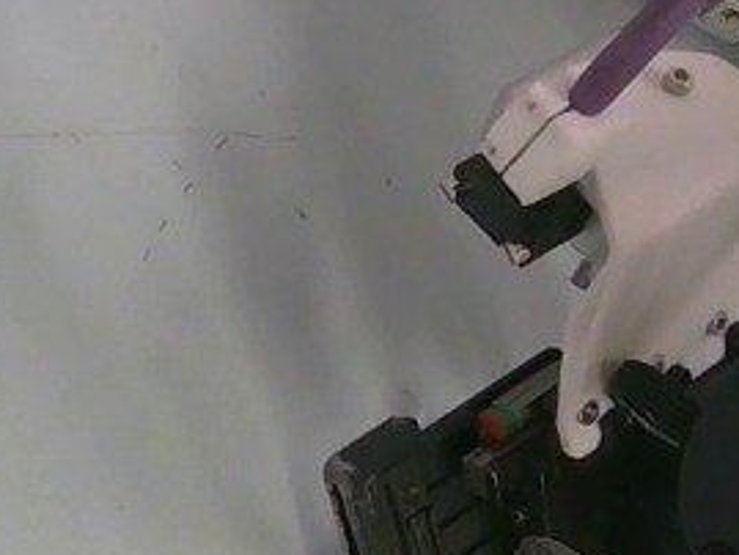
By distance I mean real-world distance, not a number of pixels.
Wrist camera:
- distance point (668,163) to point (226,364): 6.7 inches
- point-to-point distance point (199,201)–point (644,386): 7.1 inches
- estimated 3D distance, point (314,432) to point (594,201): 6.4 inches
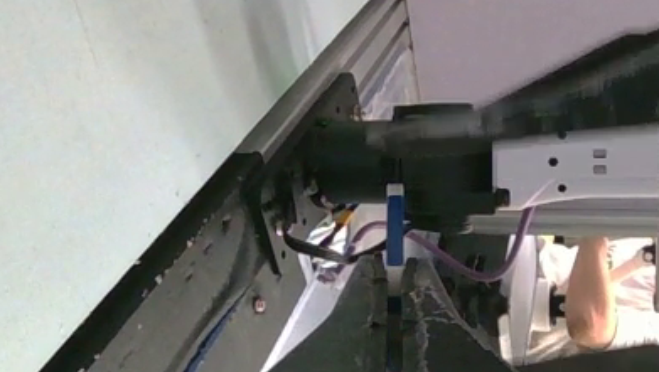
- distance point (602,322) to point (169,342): 39.4 inches
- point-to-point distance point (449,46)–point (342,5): 8.3 inches
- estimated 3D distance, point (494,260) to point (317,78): 12.1 inches
